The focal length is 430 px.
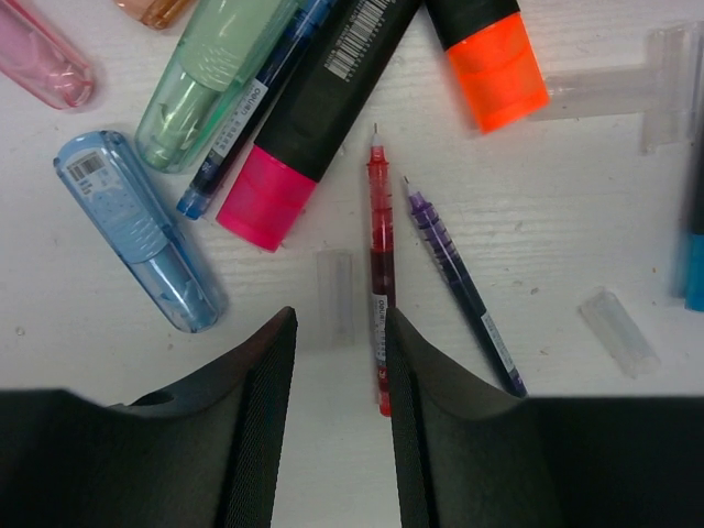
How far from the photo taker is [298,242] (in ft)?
0.575

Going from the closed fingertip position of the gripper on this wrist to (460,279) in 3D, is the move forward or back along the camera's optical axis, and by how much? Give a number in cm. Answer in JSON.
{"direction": "forward", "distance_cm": 2.5}

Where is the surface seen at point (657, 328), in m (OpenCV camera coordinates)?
(0.132, 0.027, 0.187)

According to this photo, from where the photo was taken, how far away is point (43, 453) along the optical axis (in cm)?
3.5

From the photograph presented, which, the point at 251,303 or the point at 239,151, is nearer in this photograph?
the point at 239,151

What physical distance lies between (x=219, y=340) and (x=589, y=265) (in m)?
0.161

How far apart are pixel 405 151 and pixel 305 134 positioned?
0.132ft

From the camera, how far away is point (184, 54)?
0.144 metres

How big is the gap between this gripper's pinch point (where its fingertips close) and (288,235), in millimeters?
50

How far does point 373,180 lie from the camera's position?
0.535 ft

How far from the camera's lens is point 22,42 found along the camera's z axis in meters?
0.144

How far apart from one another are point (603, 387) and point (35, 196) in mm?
256

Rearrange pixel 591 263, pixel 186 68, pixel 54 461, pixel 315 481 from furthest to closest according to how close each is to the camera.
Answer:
pixel 315 481, pixel 591 263, pixel 186 68, pixel 54 461

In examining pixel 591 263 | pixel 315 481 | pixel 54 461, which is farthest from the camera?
pixel 315 481

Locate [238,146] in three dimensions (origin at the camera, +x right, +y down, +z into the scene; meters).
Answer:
(-0.045, -0.044, 0.158)

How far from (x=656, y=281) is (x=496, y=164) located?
87 mm

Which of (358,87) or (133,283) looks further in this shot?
(133,283)

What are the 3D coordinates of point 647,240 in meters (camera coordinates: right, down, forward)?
(0.120, -0.011, 0.176)

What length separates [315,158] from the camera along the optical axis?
0.152 meters

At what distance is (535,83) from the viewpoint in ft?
0.480

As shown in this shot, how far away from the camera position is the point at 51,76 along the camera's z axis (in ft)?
0.483

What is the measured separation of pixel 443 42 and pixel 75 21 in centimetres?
13.1

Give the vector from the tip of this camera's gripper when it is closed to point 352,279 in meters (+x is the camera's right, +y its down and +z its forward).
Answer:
(0.006, -0.019, 0.031)

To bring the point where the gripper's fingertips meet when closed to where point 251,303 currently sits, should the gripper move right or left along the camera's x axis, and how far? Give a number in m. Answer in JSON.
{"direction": "left", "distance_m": 0.037}

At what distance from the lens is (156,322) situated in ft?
0.606

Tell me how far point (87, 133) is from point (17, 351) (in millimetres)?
107

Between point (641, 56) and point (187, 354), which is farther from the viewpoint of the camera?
point (187, 354)
